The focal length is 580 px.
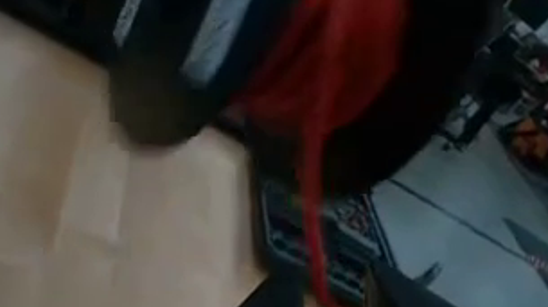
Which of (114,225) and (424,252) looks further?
(424,252)

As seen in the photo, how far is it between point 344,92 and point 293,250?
44.5cm

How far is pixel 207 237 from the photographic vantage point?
485mm

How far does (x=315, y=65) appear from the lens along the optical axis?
8.5 cm

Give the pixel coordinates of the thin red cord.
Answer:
(317, 252)

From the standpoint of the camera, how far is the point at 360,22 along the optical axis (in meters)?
0.085

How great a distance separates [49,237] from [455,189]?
13.542 feet

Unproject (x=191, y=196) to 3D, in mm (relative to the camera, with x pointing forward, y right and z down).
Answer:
(514, -73, 39)

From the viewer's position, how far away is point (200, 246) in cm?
47.1

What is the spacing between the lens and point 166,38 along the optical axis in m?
0.093

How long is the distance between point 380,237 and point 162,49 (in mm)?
589

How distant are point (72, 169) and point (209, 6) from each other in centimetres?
38.5

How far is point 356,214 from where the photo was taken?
66.2 centimetres

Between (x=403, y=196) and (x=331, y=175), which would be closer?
(x=331, y=175)

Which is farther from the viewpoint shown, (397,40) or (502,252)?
(502,252)

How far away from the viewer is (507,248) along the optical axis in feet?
13.001

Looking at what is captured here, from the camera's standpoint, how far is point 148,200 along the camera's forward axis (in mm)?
474

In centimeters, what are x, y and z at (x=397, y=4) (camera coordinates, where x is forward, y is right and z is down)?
(8.9, 1.9, -2.2)
